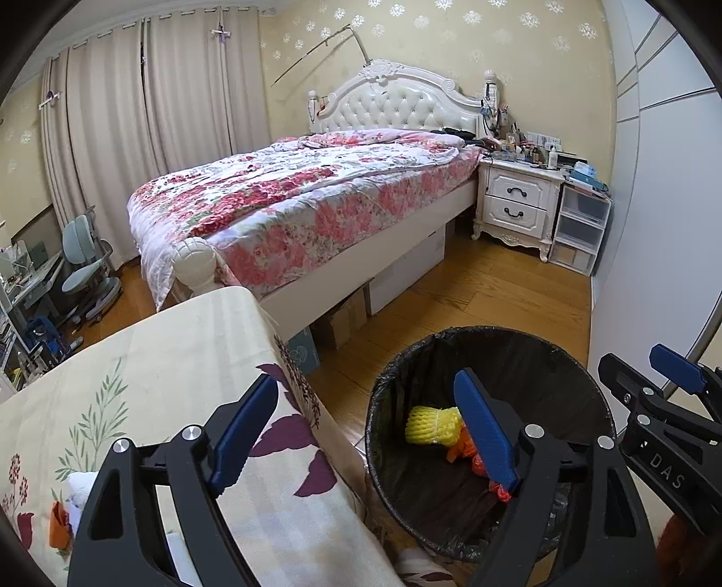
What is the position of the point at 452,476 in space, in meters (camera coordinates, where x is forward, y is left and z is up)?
(0.264, -0.104, -0.200)

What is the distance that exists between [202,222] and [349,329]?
69.7 cm

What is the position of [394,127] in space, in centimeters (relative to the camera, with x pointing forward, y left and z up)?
(193.7, -25.6, 144.7)

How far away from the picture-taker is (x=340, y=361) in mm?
1024

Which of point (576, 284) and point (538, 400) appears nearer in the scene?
point (538, 400)

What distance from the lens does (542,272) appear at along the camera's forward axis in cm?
138.2

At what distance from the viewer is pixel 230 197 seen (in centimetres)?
62.0

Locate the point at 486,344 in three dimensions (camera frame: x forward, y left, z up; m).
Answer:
(0.321, -0.155, -0.051)

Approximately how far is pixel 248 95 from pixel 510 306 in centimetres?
319.4

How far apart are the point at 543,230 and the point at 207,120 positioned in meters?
3.089

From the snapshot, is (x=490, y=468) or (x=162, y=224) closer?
(x=490, y=468)

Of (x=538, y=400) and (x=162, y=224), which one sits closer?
(x=538, y=400)

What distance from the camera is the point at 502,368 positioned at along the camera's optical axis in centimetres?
31.6

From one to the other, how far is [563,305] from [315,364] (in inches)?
48.20

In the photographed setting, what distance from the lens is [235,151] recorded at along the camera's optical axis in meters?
2.438

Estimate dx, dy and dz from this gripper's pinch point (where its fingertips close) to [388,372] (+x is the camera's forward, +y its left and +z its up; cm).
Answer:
(14.7, -2.6, -3.6)

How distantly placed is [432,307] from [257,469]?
1150 mm

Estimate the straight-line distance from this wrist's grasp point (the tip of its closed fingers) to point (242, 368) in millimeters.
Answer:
137

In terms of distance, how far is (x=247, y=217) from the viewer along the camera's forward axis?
58.6 cm

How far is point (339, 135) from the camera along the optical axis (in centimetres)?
158.2

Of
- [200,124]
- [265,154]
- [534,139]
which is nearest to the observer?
[534,139]

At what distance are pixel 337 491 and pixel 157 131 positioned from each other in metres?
3.008

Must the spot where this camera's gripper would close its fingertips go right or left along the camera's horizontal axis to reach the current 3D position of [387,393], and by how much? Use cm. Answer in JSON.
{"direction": "right", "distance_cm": 2.5}

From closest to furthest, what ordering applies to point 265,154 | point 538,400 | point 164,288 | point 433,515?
1. point 433,515
2. point 538,400
3. point 164,288
4. point 265,154

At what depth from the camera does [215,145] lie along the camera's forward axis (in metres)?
2.235

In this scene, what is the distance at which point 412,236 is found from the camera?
113.8cm

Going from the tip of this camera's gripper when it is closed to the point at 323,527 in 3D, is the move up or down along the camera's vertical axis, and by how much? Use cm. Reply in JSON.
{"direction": "down", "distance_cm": 9.3}
